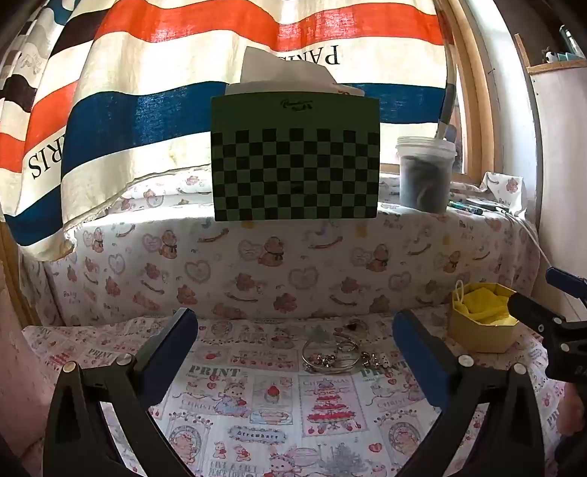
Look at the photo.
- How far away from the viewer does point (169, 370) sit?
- 0.070m
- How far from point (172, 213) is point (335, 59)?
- 0.322m
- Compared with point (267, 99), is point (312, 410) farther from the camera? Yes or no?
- No
